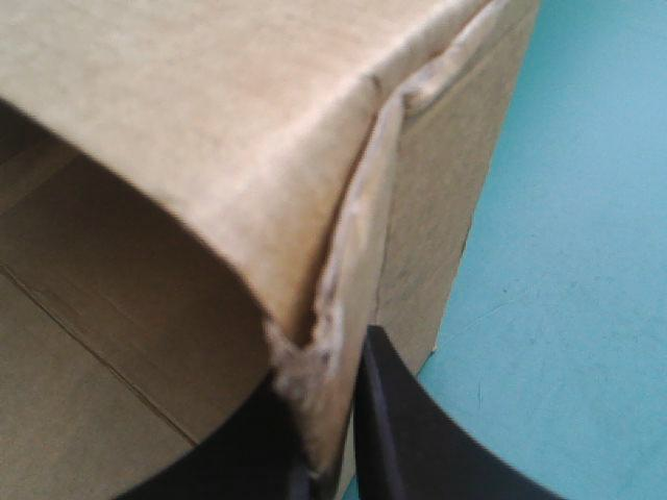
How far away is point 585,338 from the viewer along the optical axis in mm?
245

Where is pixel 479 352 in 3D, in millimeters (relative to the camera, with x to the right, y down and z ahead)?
(69, 60, 243)

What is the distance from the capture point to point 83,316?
0.249 meters

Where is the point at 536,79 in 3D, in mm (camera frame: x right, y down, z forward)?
(140, -100, 355)

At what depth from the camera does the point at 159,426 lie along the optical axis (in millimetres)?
223

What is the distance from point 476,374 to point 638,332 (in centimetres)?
8.1

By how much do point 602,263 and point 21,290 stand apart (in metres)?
0.295

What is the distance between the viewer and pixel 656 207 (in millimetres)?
288

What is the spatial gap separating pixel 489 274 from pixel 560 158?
97mm

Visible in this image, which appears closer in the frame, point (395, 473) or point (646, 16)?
point (395, 473)

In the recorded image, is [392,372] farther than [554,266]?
No

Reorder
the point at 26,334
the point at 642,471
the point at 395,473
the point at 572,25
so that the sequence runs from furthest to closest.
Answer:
the point at 572,25 > the point at 26,334 > the point at 642,471 > the point at 395,473

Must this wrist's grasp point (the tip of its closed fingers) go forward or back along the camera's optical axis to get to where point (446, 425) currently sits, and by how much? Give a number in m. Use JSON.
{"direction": "back", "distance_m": 0.044}

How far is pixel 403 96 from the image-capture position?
0.089 m

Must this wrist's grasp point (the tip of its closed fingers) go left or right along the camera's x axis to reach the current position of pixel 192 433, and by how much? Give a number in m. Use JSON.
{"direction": "left", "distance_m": 0.061}

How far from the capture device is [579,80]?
35.3cm

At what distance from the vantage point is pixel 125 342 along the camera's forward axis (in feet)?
0.794

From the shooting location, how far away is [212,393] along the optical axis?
0.749 feet

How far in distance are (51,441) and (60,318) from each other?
0.184 ft

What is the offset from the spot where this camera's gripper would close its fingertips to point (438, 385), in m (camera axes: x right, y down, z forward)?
(0.047, 0.040, 0.112)

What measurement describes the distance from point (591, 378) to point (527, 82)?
0.206 metres

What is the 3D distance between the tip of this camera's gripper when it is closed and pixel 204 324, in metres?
0.136

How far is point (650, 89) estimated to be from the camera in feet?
1.131

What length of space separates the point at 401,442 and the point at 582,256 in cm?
23.3

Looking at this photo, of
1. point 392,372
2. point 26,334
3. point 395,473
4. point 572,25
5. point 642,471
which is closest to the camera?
point 395,473

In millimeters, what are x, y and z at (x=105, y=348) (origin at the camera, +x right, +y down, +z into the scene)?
(-105, 57, 241)

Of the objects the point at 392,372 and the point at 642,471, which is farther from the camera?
the point at 642,471
